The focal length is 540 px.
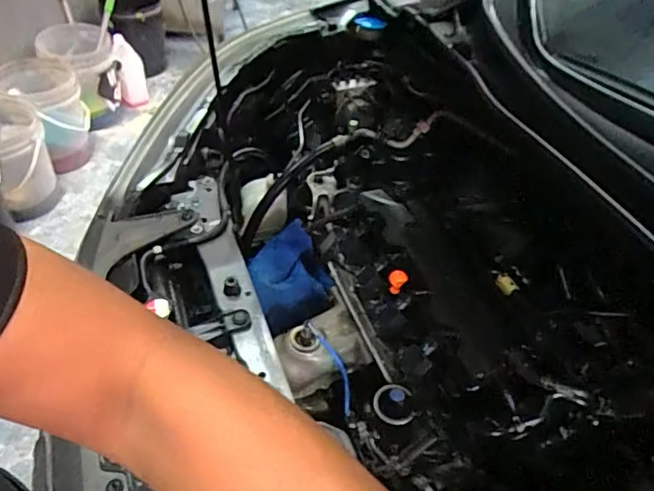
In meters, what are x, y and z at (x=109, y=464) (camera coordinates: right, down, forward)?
(-0.248, 0.250, 0.616)

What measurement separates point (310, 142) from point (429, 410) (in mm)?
757

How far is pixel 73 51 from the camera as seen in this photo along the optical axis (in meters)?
2.301

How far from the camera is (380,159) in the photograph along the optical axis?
3.865 ft

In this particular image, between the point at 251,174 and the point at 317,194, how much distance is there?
15.2 centimetres

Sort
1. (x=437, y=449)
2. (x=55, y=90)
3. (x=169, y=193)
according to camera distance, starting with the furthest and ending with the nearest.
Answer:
(x=55, y=90) > (x=169, y=193) > (x=437, y=449)

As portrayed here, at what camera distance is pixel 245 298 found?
30.70 inches

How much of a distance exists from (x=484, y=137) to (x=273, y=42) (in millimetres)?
480

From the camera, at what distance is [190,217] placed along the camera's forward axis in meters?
0.900

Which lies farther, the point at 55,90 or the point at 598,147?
the point at 55,90

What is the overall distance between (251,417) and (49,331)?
4.09 inches

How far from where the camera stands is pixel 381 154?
1.175 meters

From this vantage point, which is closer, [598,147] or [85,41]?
[598,147]

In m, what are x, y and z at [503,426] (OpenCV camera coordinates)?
(0.233, 0.239, 0.713)

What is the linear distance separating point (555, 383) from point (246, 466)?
605mm

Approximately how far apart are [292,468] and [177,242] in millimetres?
652

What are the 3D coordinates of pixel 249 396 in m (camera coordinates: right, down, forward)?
(-0.038, 0.073, 0.261)

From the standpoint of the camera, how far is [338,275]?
40.04 inches

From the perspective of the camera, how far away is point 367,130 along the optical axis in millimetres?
1130

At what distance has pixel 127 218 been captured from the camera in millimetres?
880

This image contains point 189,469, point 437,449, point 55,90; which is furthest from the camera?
point 55,90

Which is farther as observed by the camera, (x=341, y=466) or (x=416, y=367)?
(x=416, y=367)

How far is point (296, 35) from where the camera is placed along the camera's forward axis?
1.200m
